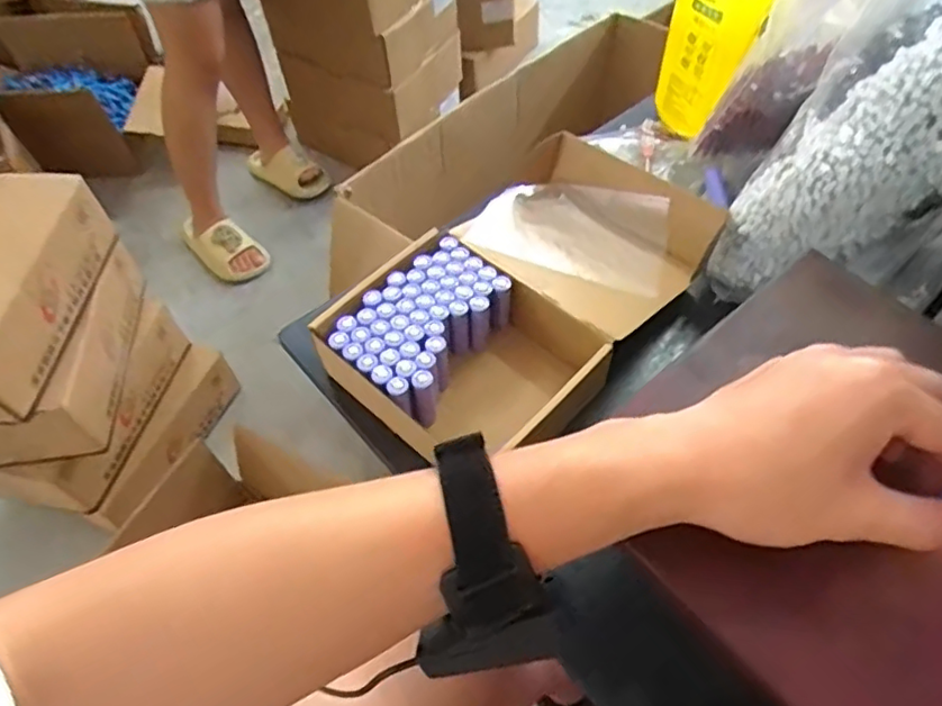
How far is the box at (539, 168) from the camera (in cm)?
52.1
